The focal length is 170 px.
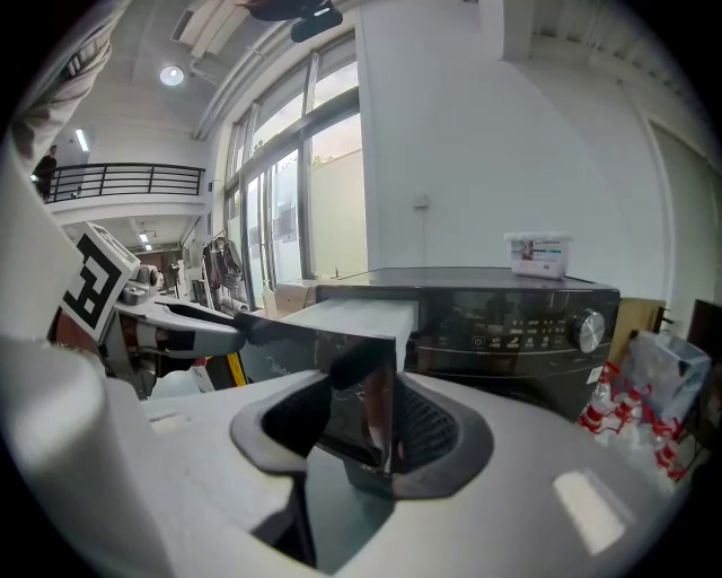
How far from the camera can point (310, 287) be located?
133.2 centimetres

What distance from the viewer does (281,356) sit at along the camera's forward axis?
12.0cm

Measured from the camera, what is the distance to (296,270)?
2.019m

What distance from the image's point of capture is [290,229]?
194.4cm

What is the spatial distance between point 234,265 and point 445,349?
3179mm

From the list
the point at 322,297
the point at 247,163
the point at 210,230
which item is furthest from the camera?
the point at 210,230

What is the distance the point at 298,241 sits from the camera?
1.897 metres

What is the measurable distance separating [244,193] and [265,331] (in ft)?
11.399

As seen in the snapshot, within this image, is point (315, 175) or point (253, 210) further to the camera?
point (253, 210)

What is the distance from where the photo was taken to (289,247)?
2.010 m

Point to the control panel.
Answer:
(525, 329)

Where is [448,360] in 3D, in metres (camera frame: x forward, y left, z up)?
(0.233, -0.129, -0.106)

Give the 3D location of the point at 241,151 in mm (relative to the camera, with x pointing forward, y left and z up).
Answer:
(2362, 2372, 2720)

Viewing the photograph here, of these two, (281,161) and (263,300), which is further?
(281,161)

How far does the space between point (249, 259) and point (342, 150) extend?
2.249m

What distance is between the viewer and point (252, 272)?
8.532 ft

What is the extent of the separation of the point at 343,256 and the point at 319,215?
54.3 centimetres

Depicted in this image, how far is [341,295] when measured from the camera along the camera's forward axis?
12.11 inches
